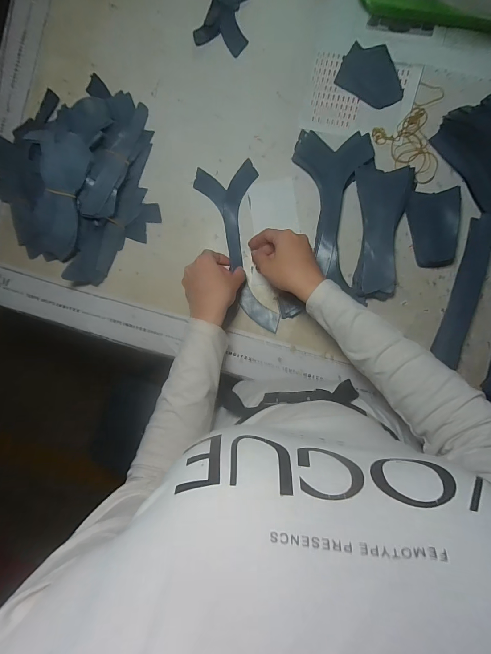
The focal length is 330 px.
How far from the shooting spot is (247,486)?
0.183m

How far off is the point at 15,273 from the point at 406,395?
1.901ft

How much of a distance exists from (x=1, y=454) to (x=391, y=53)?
2.278 metres

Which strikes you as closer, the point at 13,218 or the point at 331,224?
the point at 331,224

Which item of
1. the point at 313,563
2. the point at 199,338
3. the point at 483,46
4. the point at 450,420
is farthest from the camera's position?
the point at 483,46

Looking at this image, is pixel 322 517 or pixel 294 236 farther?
pixel 294 236

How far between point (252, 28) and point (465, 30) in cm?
29.2

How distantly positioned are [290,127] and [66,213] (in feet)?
1.108

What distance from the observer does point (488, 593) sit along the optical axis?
0.139 metres

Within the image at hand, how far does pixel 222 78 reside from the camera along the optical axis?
48.0cm

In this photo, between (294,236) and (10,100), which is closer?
(294,236)

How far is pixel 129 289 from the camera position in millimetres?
498

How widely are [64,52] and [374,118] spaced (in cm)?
48.2

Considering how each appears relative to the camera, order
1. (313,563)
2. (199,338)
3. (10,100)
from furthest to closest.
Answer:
1. (10,100)
2. (199,338)
3. (313,563)

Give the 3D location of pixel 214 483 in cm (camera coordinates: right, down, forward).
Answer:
(-1.7, 9.0, 18.6)

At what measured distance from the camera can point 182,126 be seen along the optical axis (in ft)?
1.599

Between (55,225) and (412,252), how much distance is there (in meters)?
0.497

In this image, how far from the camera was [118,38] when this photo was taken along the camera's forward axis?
1.622 feet

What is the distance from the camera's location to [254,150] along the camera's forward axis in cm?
47.8

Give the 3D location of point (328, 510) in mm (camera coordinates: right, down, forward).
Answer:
(44, 97, 171)

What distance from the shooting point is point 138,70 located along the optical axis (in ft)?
1.615

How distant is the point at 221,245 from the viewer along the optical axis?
1.575 ft

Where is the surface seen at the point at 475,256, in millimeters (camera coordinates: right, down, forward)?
(301, -93, 426)
